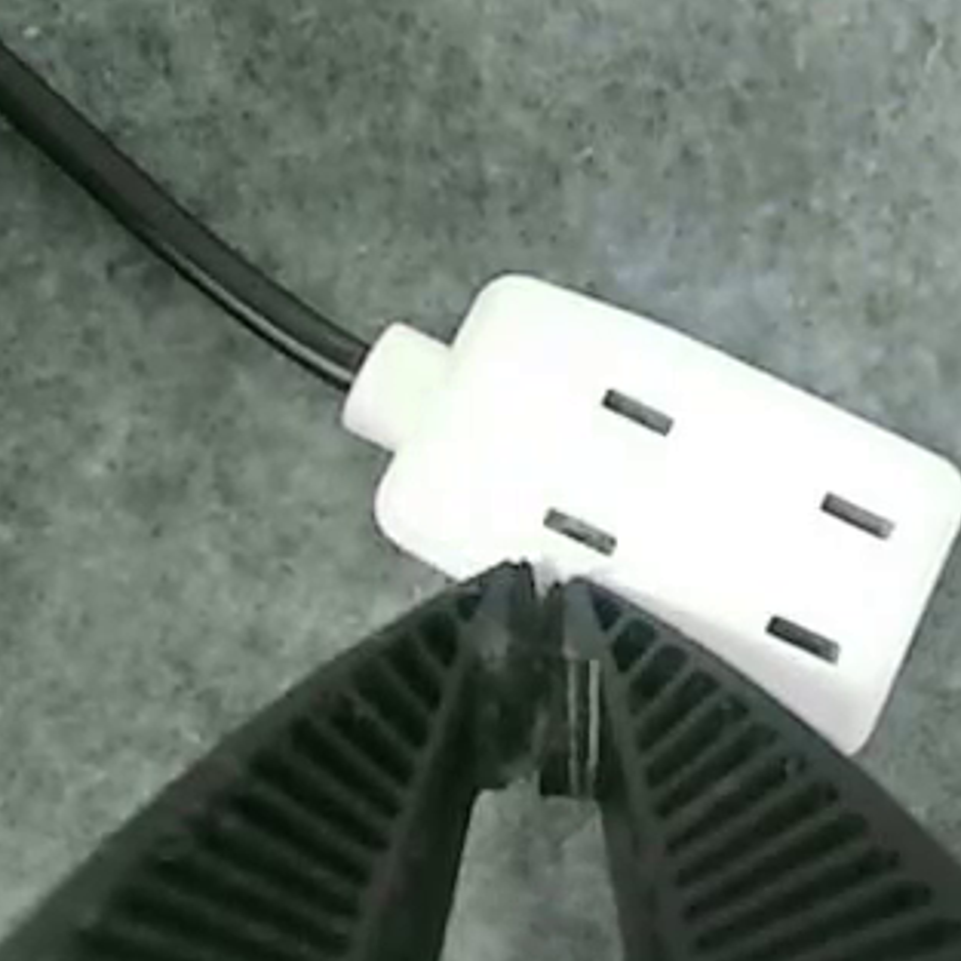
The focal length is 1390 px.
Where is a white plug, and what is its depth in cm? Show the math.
Position in the image: (578, 443)
Edge pixels: (362, 366), (921, 612)
Size in pixels = √((921 - 362)² + (612 - 366)²) = 611 px
Physical size ≈ 5.9 cm
Distance = focal length × physical size / size in pixels = 1390 × 5.9 / 611 = 13.4 cm
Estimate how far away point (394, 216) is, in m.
0.147
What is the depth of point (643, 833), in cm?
9.6
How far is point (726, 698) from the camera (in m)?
0.108
